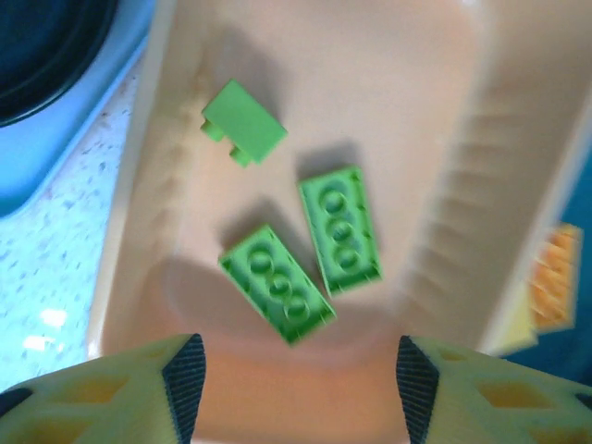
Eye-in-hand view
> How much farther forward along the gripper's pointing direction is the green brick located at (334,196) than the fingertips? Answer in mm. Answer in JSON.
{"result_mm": 103}
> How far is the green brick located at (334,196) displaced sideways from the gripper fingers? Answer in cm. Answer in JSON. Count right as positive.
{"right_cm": 1.6}
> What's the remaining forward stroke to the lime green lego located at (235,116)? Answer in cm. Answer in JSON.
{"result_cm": 8.3}
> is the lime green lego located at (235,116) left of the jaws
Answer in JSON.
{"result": true}
